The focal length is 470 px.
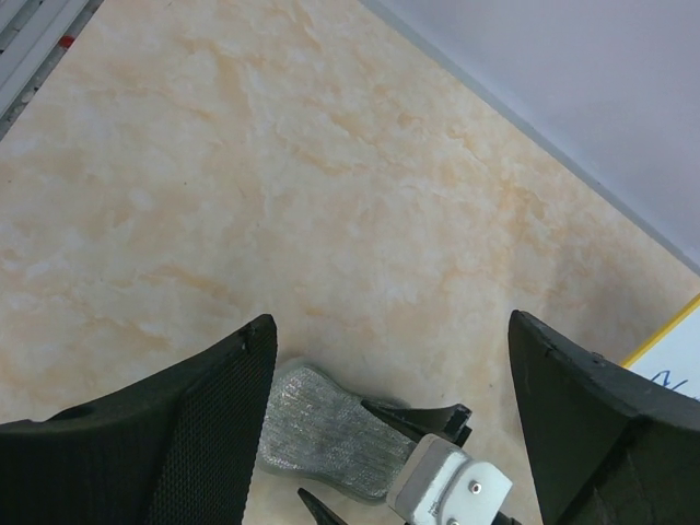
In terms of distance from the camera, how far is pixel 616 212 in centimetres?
62.6

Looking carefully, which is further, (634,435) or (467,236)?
(467,236)

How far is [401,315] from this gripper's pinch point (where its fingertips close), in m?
0.30

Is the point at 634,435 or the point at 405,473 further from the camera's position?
the point at 405,473

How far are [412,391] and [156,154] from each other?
0.963 ft

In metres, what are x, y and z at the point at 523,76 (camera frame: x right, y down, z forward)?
(0.201, -0.216, 0.529)

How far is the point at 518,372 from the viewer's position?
0.429 feet

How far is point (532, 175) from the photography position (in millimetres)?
557

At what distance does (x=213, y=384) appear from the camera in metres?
0.10

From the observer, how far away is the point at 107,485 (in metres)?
0.06

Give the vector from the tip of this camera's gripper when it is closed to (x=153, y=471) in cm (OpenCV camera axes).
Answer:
(-4.4, 1.3, -7.3)

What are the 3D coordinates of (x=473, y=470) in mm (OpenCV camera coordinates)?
(58, 98, 217)

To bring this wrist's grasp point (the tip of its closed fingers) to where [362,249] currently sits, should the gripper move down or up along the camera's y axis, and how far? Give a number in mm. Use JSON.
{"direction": "up", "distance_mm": 31}

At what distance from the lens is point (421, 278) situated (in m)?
0.46

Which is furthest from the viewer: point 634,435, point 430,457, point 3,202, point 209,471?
point 3,202

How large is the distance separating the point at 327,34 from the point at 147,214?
0.24 m

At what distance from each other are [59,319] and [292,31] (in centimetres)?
30.6

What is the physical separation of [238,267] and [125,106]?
5.68 inches

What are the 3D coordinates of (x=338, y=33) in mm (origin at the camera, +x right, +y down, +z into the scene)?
(-10, -223, 460)

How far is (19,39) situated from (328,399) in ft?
1.11

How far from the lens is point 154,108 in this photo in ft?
1.22

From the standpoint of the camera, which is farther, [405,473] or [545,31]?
[545,31]

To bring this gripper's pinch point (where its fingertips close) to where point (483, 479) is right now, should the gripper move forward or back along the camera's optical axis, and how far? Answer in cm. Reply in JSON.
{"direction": "forward", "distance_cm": 7.0}

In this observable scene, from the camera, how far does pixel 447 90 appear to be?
0.52 meters

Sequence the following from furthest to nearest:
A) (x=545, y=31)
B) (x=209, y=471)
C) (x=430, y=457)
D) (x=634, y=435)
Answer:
1. (x=545, y=31)
2. (x=430, y=457)
3. (x=209, y=471)
4. (x=634, y=435)

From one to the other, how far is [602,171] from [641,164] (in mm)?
49

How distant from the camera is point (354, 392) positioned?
1.344ft
